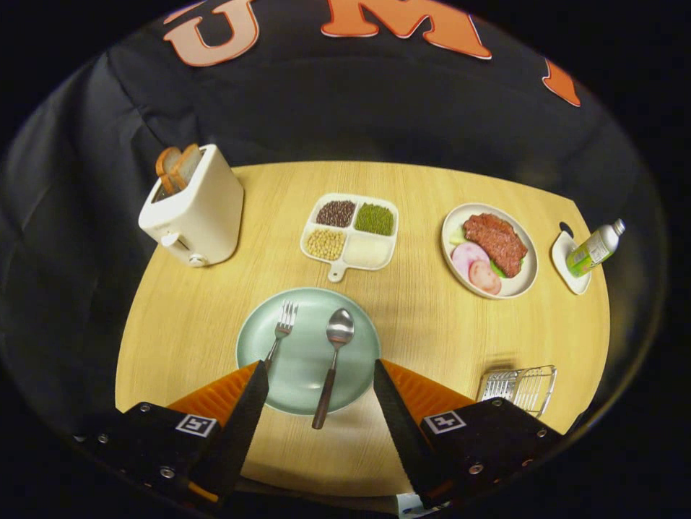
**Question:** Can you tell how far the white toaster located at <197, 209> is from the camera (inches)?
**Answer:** Approx. 11.6 inches

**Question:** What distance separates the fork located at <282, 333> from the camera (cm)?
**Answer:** Approx. 32.8 centimeters

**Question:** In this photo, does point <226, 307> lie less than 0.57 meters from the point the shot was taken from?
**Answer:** Yes

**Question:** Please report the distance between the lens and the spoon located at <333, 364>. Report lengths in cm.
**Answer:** Approx. 29.9 centimeters

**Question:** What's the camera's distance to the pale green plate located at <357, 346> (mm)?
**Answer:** Approx. 314 millimeters

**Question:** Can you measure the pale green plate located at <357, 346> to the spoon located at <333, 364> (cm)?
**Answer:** Approx. 4.5 centimeters

